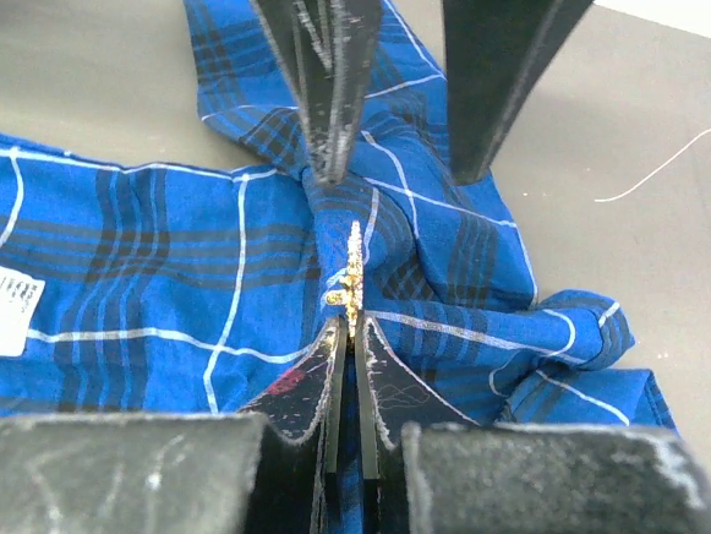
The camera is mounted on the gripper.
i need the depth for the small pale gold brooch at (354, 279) 13.9 centimetres.
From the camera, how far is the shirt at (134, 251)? I'd say 26.0 centimetres.
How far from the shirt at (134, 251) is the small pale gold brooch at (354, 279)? Somewhere around 17.0 centimetres.
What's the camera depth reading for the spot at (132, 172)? The spot at (132, 172) sits about 26.0 centimetres away.
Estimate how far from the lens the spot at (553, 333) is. 21.6 centimetres or so.
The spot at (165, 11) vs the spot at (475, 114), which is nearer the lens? The closer one is the spot at (475, 114).
